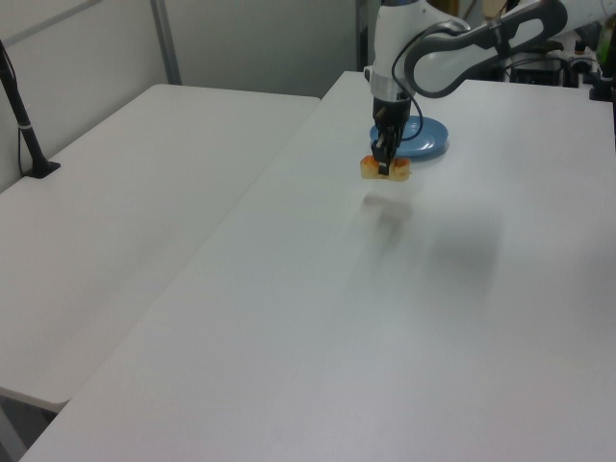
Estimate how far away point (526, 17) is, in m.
0.90
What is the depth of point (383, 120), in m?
1.15
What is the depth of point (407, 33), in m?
1.03
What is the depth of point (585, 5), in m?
0.89
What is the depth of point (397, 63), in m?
1.07
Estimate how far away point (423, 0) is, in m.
1.03
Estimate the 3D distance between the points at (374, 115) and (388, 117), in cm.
3.2
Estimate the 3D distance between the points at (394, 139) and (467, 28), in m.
0.25
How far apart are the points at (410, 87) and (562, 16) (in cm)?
29.5
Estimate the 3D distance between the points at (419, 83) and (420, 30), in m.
0.12
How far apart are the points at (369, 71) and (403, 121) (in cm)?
12.1
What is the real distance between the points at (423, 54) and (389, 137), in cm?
23.9
